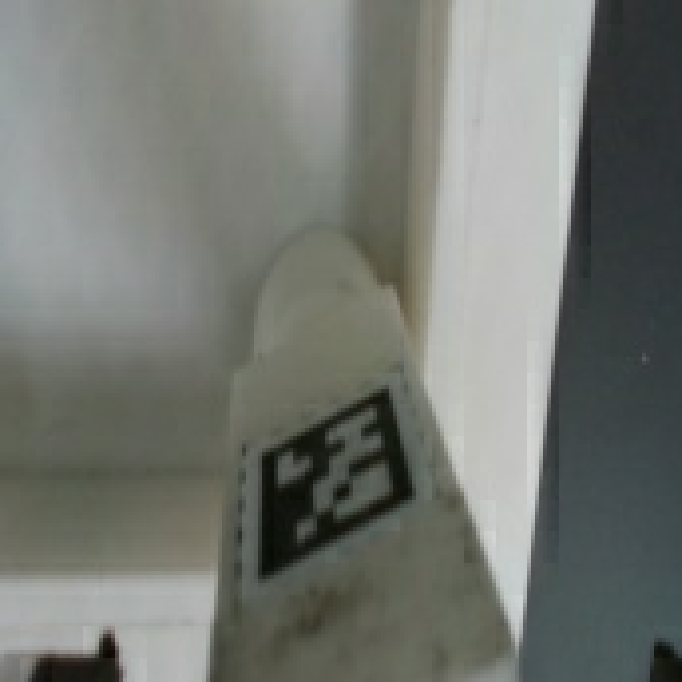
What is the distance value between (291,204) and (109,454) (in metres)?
0.056

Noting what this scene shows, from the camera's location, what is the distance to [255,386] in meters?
0.112

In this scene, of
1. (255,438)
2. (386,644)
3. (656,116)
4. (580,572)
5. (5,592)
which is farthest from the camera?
(580,572)

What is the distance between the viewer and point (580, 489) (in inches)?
6.87

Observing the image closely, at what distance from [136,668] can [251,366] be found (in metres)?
0.049

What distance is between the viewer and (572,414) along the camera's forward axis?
0.170 m

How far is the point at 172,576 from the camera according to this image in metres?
0.133

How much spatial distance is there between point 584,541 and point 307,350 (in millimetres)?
103

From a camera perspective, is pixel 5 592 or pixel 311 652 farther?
pixel 5 592

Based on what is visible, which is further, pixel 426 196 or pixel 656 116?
pixel 656 116

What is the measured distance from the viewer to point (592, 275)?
16.3 cm

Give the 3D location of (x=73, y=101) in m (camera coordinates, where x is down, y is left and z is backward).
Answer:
(-0.029, 0.058, -0.136)

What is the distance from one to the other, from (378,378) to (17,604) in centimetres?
8.2

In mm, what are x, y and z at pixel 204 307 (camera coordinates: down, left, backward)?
(-4, 32, -148)

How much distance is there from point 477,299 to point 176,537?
0.237 ft

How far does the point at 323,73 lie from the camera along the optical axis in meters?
0.141

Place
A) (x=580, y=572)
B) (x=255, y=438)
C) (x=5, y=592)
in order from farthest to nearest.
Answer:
(x=580, y=572), (x=5, y=592), (x=255, y=438)

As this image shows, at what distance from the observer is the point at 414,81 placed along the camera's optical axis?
0.144m

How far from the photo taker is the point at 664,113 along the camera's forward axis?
6.16 inches

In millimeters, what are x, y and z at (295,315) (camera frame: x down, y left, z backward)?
(-3, 9, -128)

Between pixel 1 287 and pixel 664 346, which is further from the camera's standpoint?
pixel 664 346

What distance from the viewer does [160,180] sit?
0.464 feet

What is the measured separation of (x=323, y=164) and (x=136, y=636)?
7.1cm
